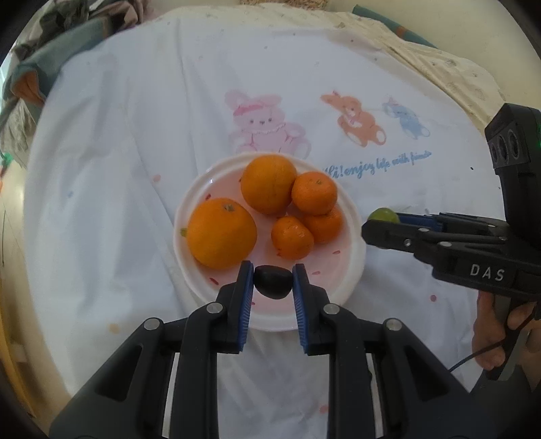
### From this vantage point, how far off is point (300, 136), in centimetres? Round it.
Roughly 28 cm from the viewpoint.

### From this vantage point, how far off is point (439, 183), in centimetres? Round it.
Roughly 29 cm from the viewpoint.

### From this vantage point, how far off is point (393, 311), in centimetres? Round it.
Roughly 20 cm from the viewpoint.

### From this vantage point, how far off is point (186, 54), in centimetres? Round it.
Roughly 31 cm from the viewpoint.

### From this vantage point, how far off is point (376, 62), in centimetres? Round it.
Roughly 49 cm from the viewpoint.

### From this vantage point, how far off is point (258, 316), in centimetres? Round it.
Roughly 16 cm from the viewpoint.

